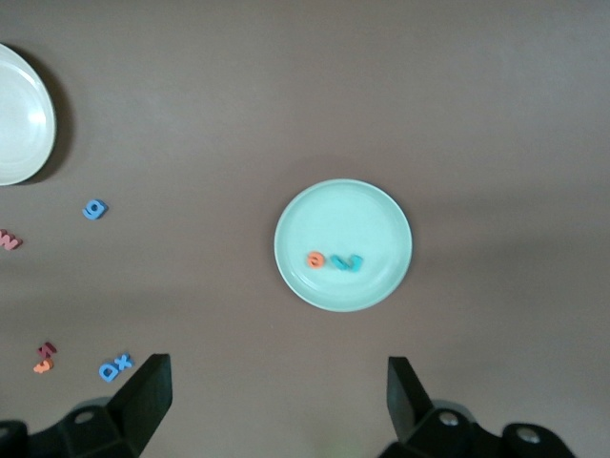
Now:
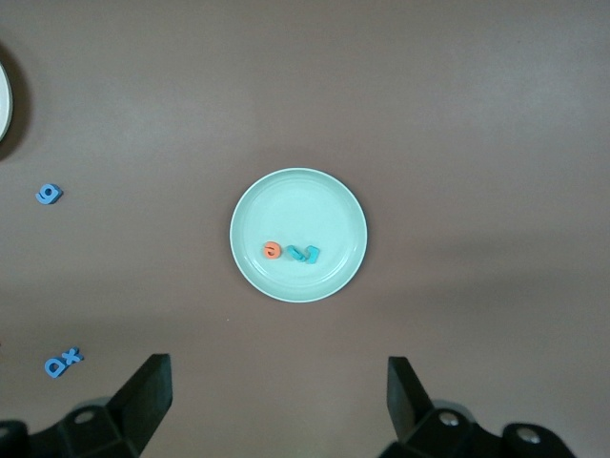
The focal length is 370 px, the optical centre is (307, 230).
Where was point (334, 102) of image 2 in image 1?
[377, 110]
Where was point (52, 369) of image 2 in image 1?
[106, 374]
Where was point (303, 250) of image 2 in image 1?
[346, 259]
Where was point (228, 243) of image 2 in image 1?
[272, 254]
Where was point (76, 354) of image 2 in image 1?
[128, 360]
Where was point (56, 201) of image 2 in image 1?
[102, 217]
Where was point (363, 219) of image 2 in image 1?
[407, 228]
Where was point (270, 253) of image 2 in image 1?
[313, 263]
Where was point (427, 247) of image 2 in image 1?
[471, 254]
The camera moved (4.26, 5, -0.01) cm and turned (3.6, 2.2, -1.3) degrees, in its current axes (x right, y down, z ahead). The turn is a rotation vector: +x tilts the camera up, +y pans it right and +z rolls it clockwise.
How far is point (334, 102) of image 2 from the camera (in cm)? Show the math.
Match in image 1: (377, 110)
Lens distortion: small
With the camera's turn undone = (377, 110) rotated by (-3.6, -2.2, 1.3) degrees = (364, 137)
Disparity in y = 137 - 102 = 35 px
Pixels from centre = 137 - 230 = -93 px
Depth = (focal length × move down - pixels from centre × move ahead) / disparity = (370 × 5 - (-93) × (-0.01)) / 35 = (1850 - 0.93) / 35 = 1849.07 / 35 = 52.8 cm
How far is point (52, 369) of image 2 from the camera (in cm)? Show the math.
Match in image 1: (106, 374)
Lens distortion: small
With the camera's turn undone = (106, 374) rotated by (-3.6, -2.2, 1.3) degrees = (78, 400)
Disparity in y = 400 - 369 = 31 px
Pixels from centre = 400 - 230 = 170 px
Depth = (focal length × move down - pixels from centre × move ahead) / disparity = (370 × 5 - 170 × (-0.01)) / 31 = (1850 - (-1.7)) / 31 = 1851.7 / 31 = 59.7 cm
